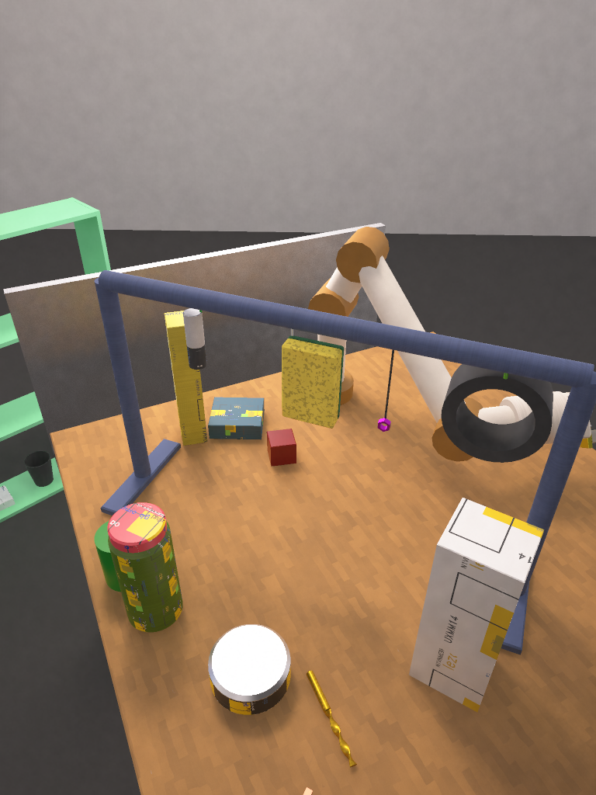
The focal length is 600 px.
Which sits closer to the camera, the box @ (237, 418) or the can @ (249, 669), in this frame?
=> The can is closer to the camera.
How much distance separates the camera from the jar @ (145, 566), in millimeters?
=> Approximately 604 mm.
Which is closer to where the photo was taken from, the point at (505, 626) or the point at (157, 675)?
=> It looks like the point at (505, 626) is nearer.
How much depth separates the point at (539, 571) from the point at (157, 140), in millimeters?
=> Close to 2936 mm.
